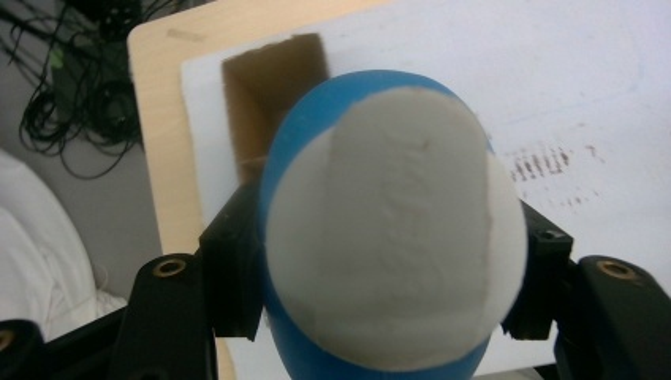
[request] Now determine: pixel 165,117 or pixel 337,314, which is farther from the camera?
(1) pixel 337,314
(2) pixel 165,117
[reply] (2) pixel 165,117
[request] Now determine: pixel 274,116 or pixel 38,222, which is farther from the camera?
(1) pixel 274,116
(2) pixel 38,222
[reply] (2) pixel 38,222
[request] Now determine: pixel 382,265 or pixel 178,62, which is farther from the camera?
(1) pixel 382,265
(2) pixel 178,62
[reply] (2) pixel 178,62
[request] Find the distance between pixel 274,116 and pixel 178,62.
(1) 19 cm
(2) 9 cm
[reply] (1) 19 cm
